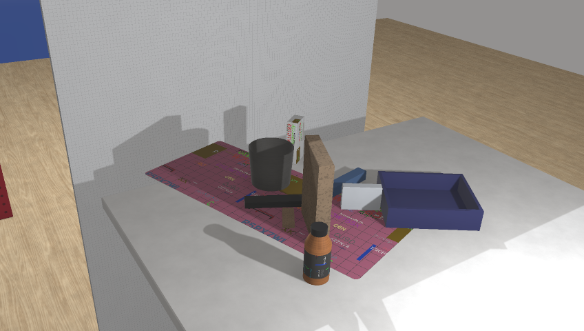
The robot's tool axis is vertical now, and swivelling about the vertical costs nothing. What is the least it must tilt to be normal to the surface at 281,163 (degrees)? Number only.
86
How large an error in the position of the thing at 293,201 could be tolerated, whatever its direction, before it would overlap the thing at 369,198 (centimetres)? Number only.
4
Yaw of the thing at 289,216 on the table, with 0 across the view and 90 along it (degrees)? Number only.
89
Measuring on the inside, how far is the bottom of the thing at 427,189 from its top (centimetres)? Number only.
4
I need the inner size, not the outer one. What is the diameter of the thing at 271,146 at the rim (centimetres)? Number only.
10
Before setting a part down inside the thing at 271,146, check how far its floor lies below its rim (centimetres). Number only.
9
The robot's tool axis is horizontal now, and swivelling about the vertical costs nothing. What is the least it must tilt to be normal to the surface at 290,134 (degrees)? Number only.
0
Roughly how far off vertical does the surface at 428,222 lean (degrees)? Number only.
0
